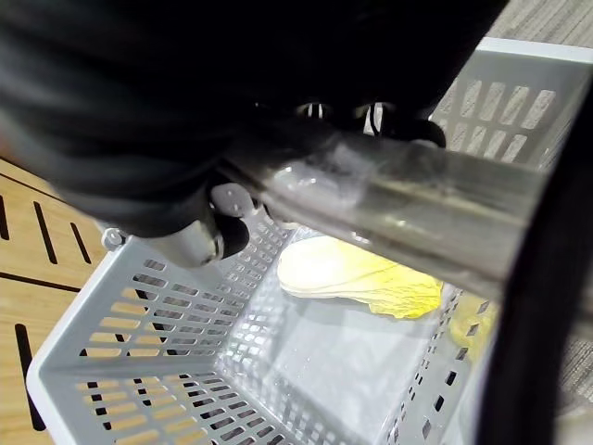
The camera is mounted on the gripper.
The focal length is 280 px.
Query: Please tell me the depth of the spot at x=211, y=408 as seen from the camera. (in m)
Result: Roughly 0.277 meters.
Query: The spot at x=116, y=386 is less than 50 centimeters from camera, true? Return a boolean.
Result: True
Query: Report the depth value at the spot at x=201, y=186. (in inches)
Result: Roughly 3.0 inches.
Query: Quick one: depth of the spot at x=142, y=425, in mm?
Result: Roughly 210 millimeters.
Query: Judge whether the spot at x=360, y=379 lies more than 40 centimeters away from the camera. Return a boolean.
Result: False
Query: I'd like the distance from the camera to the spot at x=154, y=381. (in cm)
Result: Roughly 26.1 centimeters.
